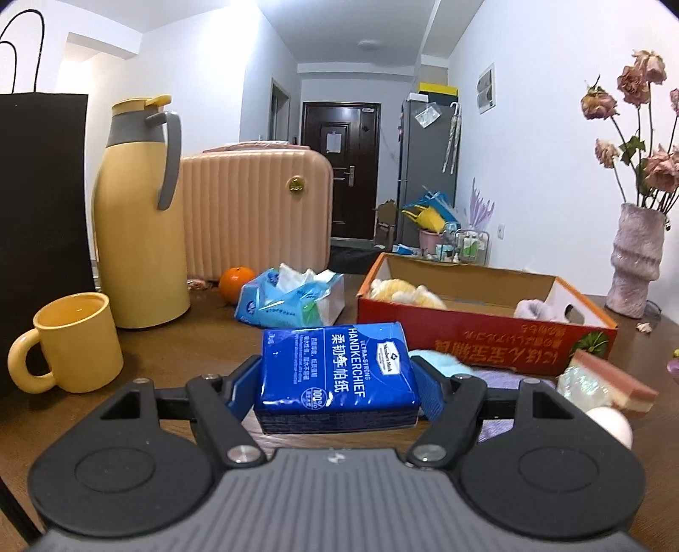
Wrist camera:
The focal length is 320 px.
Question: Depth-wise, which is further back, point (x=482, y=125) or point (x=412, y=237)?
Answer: point (x=412, y=237)

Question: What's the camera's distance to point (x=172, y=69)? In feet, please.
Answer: about 7.2 feet

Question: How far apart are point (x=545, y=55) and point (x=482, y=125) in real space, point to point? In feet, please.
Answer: about 3.4 feet

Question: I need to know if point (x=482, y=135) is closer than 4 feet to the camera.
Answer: no

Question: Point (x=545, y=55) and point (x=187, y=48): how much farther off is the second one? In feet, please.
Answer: about 3.8 feet

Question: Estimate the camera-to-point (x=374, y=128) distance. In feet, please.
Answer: about 13.9 feet

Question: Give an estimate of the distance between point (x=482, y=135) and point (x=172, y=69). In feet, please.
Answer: about 9.2 feet

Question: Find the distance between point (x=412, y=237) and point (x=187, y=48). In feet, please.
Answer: about 9.5 feet

